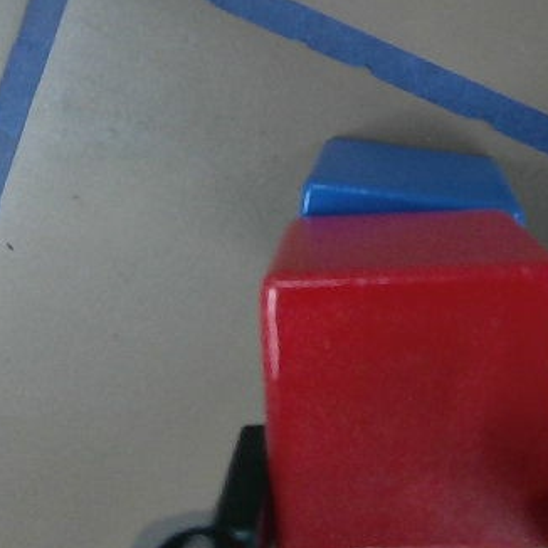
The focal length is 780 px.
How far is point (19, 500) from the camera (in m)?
0.258
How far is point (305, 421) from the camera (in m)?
0.129
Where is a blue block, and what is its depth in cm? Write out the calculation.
Location: (358, 175)
Edges: (308, 176), (506, 184)
Size in pixels = sqrt((506 - 308)^2 + (184 - 176)^2) = 198 px
True size ≈ 4.8 cm
Depth = focal length * true size / size in pixels = 780 * 4.8 / 198 = 18.9 cm
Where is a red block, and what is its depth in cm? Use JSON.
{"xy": [414, 326], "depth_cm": 12.7}
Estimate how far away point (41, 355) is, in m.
0.243
